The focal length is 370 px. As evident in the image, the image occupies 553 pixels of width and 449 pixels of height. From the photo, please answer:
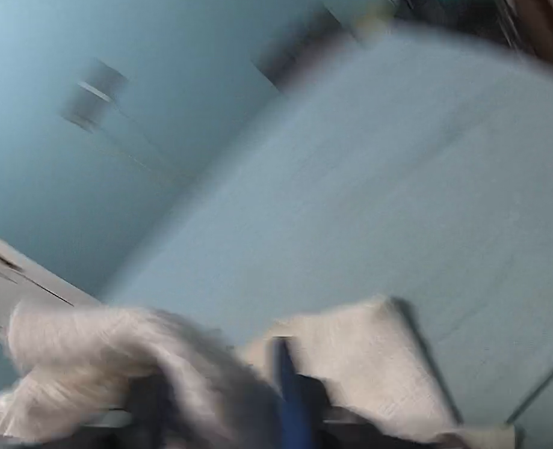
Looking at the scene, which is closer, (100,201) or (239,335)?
(239,335)

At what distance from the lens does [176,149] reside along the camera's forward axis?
1.748m

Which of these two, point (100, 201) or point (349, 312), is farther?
point (100, 201)

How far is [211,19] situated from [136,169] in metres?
0.825

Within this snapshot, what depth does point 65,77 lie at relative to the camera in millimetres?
1429

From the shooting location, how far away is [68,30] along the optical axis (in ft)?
4.326

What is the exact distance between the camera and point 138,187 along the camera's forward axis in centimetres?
180.2

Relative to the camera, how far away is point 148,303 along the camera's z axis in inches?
35.14

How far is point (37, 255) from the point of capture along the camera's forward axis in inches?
72.65

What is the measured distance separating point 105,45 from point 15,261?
4.472 ft

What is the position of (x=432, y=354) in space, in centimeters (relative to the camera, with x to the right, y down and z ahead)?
(15.1, 11.9, 31.4)

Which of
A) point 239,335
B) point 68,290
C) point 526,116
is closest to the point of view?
point 526,116

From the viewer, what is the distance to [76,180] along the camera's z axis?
1.698m

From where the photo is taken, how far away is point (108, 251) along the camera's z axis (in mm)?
1932

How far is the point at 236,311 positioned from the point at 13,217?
1.787m

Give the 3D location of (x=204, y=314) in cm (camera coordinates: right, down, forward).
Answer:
(-13.2, 16.6, 66.1)

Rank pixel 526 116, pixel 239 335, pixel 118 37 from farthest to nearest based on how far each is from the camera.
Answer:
pixel 118 37
pixel 239 335
pixel 526 116

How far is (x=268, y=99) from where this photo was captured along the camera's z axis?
1.713 m

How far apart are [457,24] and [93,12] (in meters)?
1.437

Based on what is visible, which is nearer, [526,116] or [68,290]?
[526,116]

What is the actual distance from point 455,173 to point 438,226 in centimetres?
7.8

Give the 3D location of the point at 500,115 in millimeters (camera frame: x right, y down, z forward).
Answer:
(296, -146, 407)

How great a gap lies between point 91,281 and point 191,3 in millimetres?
1631
